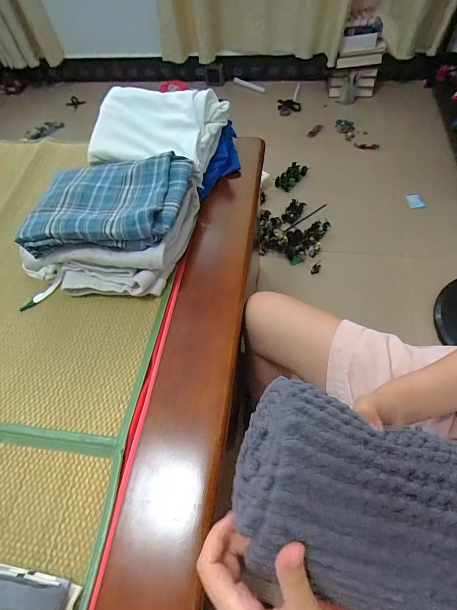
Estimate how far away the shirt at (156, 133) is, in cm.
67.6
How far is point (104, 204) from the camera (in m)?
0.570
